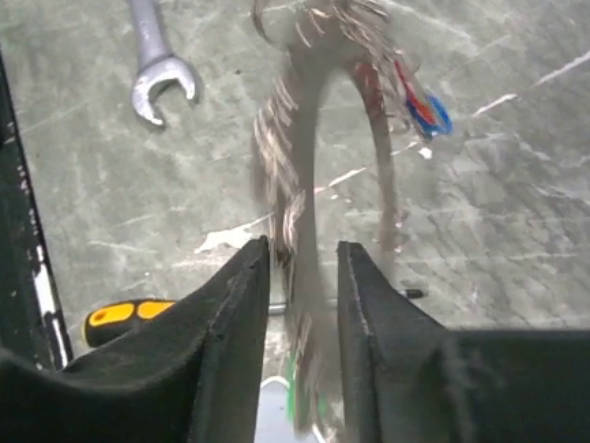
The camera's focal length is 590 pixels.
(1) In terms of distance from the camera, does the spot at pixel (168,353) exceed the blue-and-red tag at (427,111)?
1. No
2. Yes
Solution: 1
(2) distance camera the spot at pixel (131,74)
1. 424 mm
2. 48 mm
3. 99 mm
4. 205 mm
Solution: 1
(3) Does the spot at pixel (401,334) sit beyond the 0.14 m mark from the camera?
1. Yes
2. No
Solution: 2
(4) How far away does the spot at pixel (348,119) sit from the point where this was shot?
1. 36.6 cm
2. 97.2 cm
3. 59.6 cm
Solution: 1
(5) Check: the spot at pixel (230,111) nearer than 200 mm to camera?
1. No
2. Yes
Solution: 1
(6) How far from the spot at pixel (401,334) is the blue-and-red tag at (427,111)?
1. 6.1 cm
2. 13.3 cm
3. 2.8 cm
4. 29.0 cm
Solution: 4
